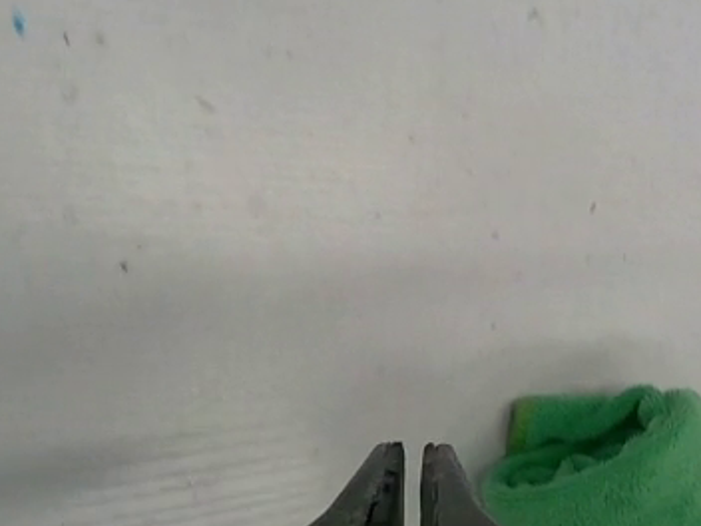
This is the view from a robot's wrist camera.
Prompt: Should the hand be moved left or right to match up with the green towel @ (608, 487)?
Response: right

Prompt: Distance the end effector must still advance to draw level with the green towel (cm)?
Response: 3.5 cm

